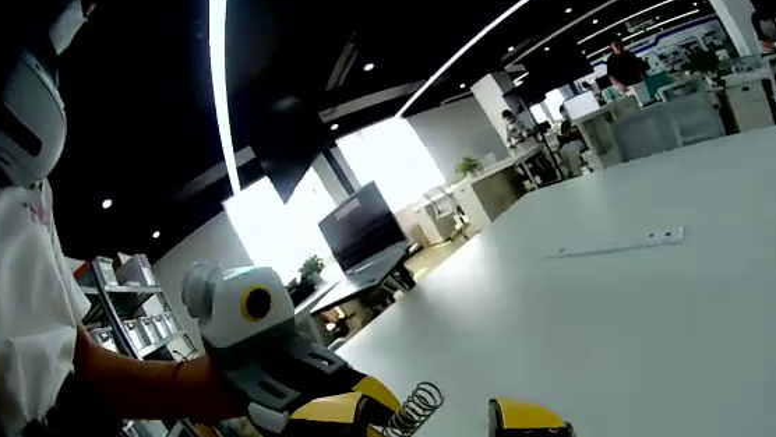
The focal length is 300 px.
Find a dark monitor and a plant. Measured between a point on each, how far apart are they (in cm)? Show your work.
Dark monitor: pixel (360, 228), depth: about 104.1 cm
Plant: pixel (469, 165), depth: about 448.4 cm
Gap in the image plane: about 168.9 cm
Depth gap = 448.4 - 104.1 = 344.3 cm
Total distance = sqrt(gap in the image plane^2 + depth gap^2) = sqrt(168.9^2 + 344.3^2) = 383.5 cm
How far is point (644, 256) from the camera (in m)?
0.37
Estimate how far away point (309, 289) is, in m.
2.73
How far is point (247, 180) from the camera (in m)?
3.81
